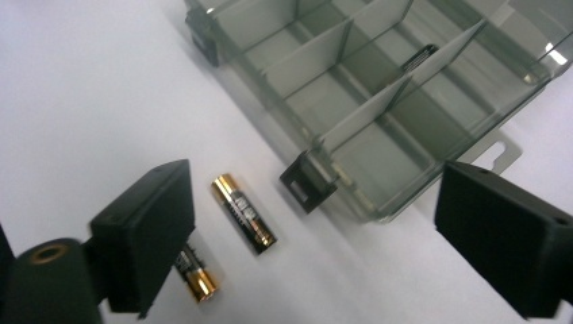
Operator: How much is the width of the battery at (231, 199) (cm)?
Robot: 1.3 cm.
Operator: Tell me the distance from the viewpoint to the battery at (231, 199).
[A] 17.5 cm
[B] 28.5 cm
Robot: [A]
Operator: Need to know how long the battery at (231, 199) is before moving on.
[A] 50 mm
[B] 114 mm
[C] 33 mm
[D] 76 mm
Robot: [A]
